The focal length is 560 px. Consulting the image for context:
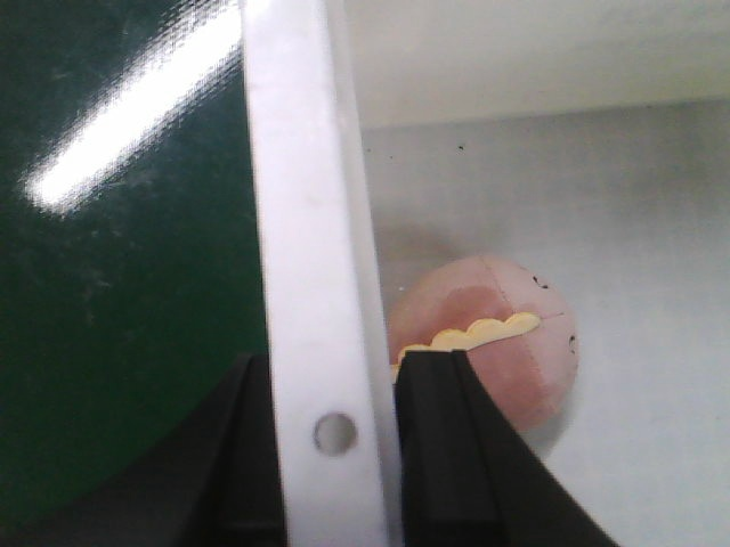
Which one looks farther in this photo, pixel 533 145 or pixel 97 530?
pixel 533 145

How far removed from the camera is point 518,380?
8.90 inches

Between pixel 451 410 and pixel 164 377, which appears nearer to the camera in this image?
pixel 451 410

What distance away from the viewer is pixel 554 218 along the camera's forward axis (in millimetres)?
311

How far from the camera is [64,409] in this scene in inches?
11.70

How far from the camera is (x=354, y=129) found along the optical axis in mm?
97

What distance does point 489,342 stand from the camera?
22.1cm

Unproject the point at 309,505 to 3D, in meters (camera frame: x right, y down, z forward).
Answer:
(-0.005, 0.033, 0.073)

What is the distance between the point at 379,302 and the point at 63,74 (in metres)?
0.30

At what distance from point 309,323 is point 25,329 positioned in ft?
0.88

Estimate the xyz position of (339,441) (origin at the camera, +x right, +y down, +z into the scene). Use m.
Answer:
(-0.001, 0.026, 0.077)

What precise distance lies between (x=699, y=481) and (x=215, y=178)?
0.30m

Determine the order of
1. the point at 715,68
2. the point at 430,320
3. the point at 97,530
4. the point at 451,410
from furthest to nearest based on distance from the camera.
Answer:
the point at 715,68, the point at 430,320, the point at 451,410, the point at 97,530

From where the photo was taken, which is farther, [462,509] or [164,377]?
[164,377]

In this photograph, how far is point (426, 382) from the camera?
3.66 inches

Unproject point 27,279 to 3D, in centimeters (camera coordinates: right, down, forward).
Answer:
(-16.8, 1.5, 29.7)

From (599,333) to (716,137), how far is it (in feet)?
0.44

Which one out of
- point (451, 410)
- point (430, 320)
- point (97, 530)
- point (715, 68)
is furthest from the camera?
point (715, 68)

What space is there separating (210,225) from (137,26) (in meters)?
0.12

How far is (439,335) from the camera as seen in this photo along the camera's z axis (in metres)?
0.22

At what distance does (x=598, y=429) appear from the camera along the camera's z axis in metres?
0.29

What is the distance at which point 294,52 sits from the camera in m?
0.09

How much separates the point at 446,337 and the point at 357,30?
117 mm
